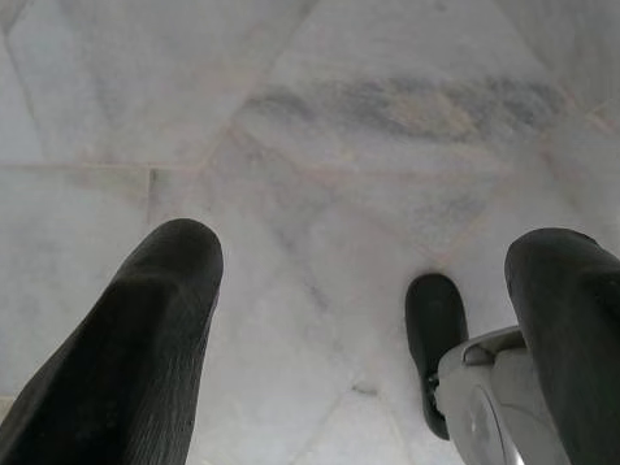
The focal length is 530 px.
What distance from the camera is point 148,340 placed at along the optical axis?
66mm

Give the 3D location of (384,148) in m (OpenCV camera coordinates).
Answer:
(0.089, -0.101, 0.635)

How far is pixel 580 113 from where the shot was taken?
60.6 centimetres

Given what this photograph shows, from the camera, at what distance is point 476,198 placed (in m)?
0.620

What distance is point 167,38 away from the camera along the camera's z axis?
2.213 ft

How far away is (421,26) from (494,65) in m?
0.099

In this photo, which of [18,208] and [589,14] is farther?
[18,208]

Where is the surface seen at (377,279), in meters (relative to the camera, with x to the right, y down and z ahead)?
(0.081, 0.057, 0.635)

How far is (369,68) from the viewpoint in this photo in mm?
638

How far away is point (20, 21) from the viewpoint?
0.704 m

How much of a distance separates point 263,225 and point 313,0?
28.4 centimetres

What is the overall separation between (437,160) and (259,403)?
0.366 meters

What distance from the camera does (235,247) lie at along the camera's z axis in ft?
2.170

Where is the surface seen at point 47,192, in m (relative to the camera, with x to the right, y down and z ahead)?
(-0.341, -0.052, 0.700)

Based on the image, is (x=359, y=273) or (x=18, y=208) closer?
(x=359, y=273)

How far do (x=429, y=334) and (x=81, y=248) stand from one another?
0.450m

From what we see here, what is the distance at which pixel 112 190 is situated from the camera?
687mm

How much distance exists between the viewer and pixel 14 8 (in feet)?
2.314

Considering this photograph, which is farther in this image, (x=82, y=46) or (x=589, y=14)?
(x=82, y=46)

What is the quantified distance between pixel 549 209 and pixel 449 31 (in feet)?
0.798

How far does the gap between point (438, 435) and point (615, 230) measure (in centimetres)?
31.5
